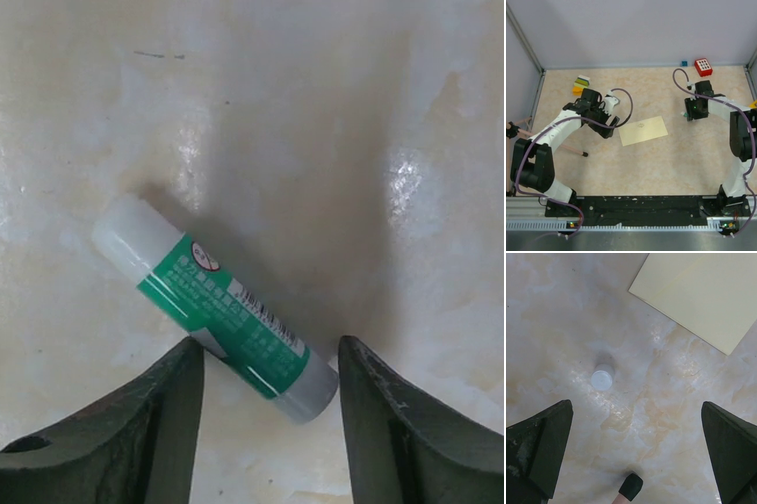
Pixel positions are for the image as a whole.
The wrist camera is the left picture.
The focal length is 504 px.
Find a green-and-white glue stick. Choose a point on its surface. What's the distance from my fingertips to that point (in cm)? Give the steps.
Where the fingertips would meet: pixel (271, 344), depth ≈ 14.9 cm
Green-and-white glue stick: pixel (216, 307), depth ≈ 12.8 cm
Forward = object depth - fingertip depth = 12.8 - 14.9 = -2.1 cm
Right of the fingertips ≈ -1.3 cm
Down from the fingertips ≈ -1.2 cm
Straight-line distance = √(forward² + right² + down²) = √((-2.1)² + (-1.3)² + (-1.2)²) = 2.7 cm
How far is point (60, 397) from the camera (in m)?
0.162
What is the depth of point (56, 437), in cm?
7.6
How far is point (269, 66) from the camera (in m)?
0.124
